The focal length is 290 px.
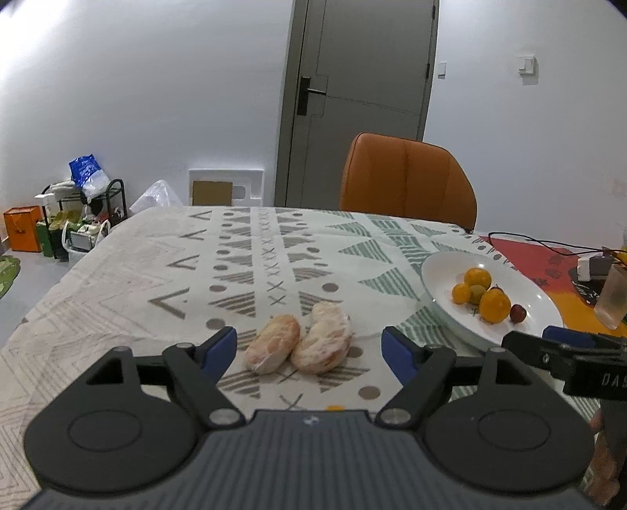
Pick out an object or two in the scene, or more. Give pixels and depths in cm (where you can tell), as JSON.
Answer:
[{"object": "clear plastic cup", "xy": [614, 300]}, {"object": "orange chair", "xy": [408, 179], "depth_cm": 84.0}]

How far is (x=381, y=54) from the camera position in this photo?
1.377 meters

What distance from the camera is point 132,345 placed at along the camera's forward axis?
21.9 centimetres

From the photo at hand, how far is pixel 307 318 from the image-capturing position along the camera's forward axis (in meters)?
0.294

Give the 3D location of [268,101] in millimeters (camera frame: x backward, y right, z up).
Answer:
(-1463, -242, 910)

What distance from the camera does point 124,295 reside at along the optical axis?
272 millimetres

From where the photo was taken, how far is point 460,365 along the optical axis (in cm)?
8.5

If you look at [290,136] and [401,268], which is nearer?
[401,268]

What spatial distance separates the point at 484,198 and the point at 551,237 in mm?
432

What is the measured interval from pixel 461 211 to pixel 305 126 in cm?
108.9

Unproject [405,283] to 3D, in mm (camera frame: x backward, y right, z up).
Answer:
(-364, 123, -27)

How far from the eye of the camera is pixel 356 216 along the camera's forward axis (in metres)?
0.564

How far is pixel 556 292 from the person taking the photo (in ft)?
1.329

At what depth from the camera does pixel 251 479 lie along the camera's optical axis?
0.133ft

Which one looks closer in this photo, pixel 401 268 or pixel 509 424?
pixel 509 424

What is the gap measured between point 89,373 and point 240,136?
1.695m

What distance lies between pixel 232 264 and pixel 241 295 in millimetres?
73

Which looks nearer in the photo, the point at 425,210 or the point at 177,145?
the point at 425,210
